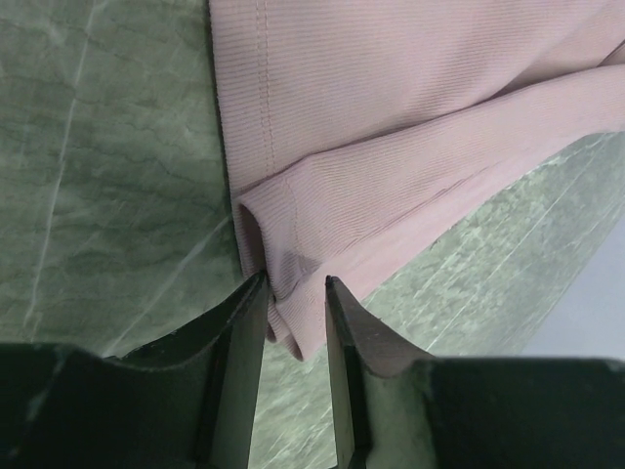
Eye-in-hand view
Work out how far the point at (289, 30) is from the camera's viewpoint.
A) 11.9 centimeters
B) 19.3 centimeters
A
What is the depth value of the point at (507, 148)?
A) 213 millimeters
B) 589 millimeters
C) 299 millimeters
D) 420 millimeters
A
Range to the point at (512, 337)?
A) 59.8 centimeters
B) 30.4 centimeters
A
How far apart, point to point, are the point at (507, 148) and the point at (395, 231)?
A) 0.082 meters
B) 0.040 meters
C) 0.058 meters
A
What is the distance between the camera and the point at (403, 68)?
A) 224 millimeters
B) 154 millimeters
B
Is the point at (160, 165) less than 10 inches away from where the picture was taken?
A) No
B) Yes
B
